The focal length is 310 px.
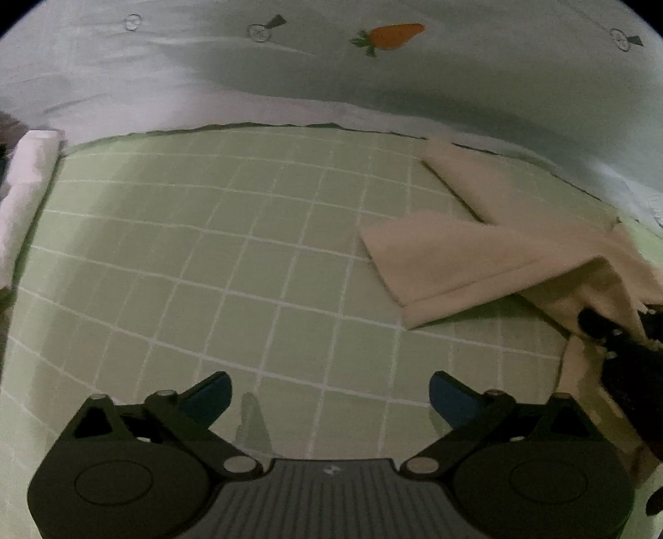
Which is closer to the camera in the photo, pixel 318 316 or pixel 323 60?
pixel 318 316

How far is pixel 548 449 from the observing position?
5.6 cm

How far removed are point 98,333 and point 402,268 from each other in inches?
7.46

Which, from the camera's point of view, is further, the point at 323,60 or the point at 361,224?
the point at 323,60

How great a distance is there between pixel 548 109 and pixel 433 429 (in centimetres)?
38.0

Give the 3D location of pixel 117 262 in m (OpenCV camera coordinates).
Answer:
(-0.145, -0.030, 0.164)

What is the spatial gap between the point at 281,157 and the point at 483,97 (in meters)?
0.25

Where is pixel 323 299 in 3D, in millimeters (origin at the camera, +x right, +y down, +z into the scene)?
(-8, -4, 167)

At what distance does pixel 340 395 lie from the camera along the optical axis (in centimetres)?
14.5

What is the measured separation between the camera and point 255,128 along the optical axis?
0.793ft

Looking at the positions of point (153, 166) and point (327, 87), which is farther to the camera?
point (327, 87)

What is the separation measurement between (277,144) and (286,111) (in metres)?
0.06

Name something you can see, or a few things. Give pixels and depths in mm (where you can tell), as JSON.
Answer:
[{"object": "rolled white cloth", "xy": [25, 194]}, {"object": "green grid mat", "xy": [206, 248], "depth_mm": 175}, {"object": "beige garment", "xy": [456, 257], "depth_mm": 186}]

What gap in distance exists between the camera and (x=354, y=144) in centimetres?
23.9

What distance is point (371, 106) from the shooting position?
11.64 inches

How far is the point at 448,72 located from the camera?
0.25m

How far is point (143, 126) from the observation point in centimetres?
23.8

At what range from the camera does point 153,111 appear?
0.830ft
